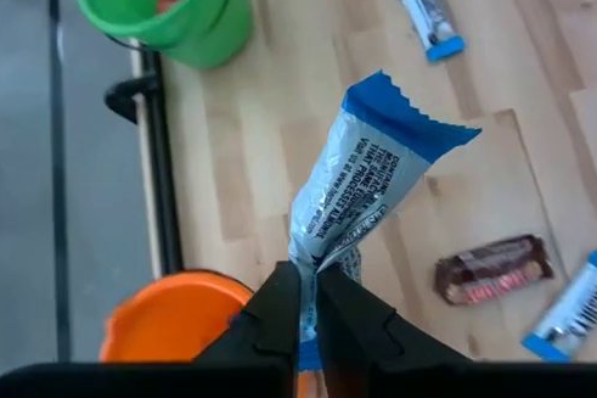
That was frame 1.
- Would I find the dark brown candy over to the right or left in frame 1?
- right
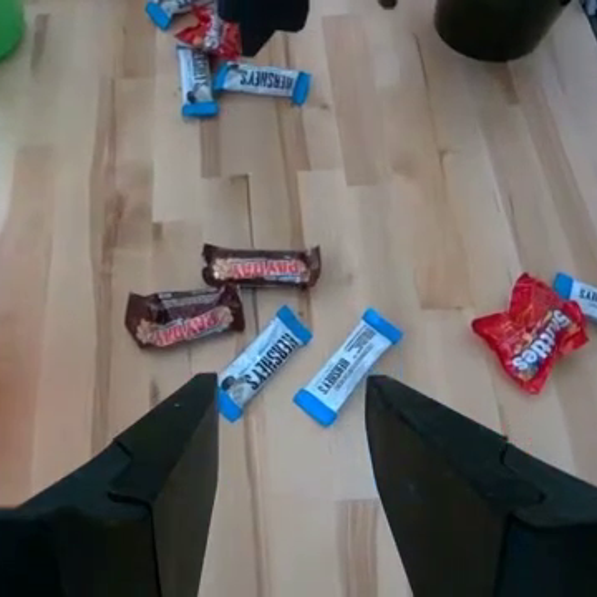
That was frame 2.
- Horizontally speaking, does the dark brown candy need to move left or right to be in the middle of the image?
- right
